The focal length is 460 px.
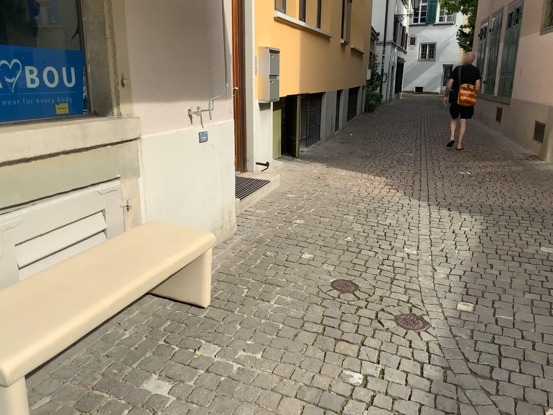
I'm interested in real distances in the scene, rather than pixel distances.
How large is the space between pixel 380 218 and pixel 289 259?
151 centimetres

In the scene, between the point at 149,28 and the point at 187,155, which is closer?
the point at 149,28

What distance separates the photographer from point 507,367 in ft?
7.80

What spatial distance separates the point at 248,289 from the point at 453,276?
60.9 inches

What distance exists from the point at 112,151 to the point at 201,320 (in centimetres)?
108

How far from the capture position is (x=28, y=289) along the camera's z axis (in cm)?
190

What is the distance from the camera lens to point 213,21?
11.0 feet

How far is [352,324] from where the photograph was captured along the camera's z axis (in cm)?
270

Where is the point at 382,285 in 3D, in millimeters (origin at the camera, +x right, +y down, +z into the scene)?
(777, 546, 3232)

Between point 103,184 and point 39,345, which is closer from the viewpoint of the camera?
point 39,345

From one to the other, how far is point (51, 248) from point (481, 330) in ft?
7.89

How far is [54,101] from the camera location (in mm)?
2398

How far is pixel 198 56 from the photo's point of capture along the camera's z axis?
3232mm

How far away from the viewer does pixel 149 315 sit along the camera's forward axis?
267cm

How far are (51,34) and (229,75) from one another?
155 centimetres

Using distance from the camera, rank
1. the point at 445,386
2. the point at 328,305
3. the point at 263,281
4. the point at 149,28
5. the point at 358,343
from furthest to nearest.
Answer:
the point at 263,281, the point at 328,305, the point at 149,28, the point at 358,343, the point at 445,386

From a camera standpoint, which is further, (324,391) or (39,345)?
(324,391)

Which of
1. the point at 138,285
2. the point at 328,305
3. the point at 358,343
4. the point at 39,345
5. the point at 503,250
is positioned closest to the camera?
the point at 39,345

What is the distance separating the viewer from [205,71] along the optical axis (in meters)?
3.34

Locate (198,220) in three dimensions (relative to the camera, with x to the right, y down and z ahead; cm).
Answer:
(-56, 10, 350)

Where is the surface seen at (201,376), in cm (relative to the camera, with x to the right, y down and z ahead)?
(-34, 80, 218)

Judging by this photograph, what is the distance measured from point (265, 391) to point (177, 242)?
2.96 ft

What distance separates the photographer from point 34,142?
209 centimetres
